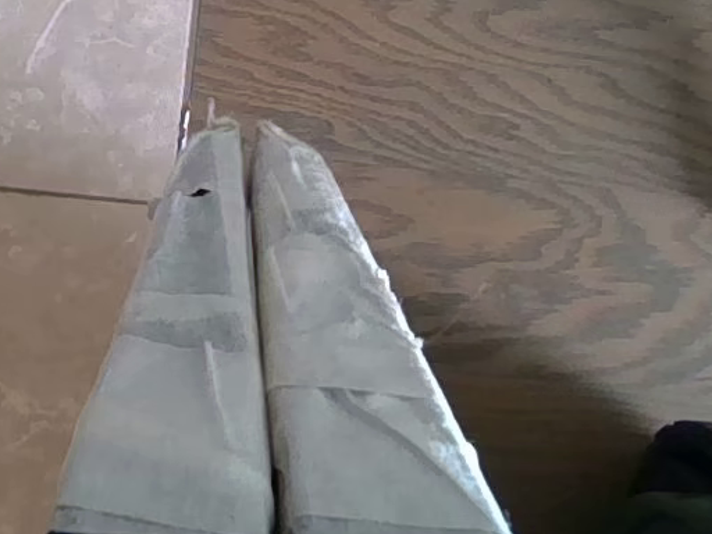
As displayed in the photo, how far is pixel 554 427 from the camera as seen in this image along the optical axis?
0.64 meters

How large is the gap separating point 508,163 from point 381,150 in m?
0.08

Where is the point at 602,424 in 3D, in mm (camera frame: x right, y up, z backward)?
(157, -102, -647)

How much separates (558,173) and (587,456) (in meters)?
0.19

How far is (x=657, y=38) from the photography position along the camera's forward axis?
0.63 metres

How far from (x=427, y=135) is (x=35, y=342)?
0.29 m

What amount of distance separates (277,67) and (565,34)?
0.19 m

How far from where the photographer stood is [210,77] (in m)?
0.57

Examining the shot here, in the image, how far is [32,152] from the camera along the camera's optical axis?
55.0cm

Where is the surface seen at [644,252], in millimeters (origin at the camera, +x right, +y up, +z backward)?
(184, 11, -642)

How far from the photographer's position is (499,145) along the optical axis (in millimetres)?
616

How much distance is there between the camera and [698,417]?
659mm

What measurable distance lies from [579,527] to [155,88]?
15.90 inches

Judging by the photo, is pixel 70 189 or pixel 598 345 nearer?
pixel 70 189

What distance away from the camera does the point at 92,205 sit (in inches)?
22.11

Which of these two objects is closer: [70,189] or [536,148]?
[70,189]

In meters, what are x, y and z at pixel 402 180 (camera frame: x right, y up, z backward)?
(0.028, 0.058, -0.605)

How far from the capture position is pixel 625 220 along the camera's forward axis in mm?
637

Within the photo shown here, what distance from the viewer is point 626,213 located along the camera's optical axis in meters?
0.64

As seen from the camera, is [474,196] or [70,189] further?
[474,196]

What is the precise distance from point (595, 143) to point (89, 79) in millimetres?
335
